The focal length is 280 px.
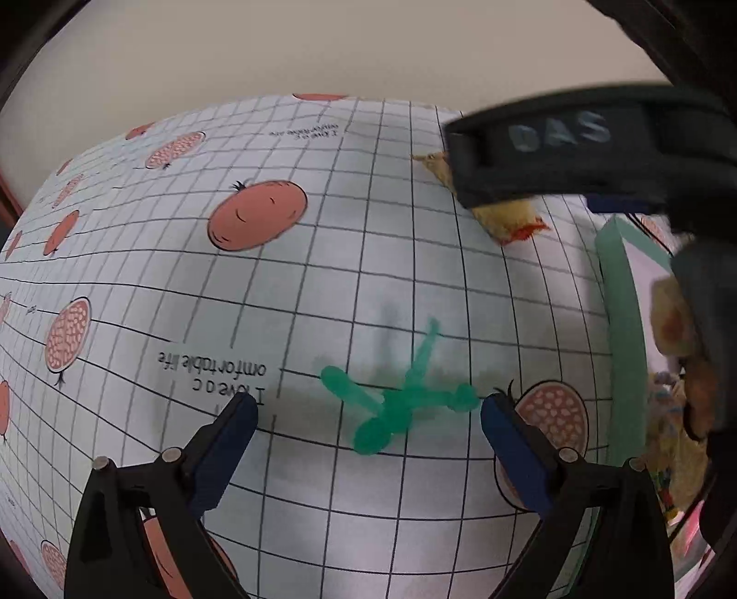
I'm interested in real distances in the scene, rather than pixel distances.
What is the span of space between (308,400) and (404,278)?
8.1 centimetres

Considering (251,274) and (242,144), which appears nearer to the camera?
(251,274)

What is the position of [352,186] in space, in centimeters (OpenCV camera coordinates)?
(-1.0, -9.1, 18.4)

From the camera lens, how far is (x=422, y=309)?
145 millimetres

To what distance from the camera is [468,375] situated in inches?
5.14

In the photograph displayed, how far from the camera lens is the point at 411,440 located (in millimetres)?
117

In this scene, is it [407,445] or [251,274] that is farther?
[251,274]

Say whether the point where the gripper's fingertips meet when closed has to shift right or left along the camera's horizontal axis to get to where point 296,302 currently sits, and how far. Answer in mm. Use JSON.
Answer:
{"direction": "left", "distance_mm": 36}

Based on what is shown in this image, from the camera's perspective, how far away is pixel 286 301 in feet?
0.470

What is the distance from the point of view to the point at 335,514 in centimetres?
10.1

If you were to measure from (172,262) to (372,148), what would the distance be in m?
0.179

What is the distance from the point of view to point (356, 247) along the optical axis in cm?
16.0

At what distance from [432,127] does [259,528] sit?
338 millimetres

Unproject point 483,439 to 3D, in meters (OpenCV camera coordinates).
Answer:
(0.055, 0.058, 0.117)

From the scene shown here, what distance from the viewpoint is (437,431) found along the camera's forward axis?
11.9cm

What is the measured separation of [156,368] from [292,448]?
3.48 inches

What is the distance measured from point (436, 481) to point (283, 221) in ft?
0.551

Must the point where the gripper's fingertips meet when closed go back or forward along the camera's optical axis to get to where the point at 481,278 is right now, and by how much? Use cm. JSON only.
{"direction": "forward", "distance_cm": 2.5}

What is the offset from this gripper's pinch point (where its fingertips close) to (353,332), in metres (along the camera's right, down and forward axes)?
(-0.007, -0.027, 0.007)

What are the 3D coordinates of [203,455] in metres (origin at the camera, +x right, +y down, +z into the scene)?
(-0.049, 0.042, 0.068)

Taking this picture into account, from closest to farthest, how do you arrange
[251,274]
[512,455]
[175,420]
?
1. [512,455]
2. [175,420]
3. [251,274]

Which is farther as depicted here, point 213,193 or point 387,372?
point 213,193

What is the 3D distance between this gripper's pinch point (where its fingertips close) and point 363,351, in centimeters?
1.9

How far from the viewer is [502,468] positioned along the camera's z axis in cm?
11.1

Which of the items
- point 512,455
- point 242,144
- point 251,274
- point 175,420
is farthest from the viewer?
point 242,144

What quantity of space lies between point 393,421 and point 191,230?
178 millimetres

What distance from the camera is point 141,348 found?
0.415ft
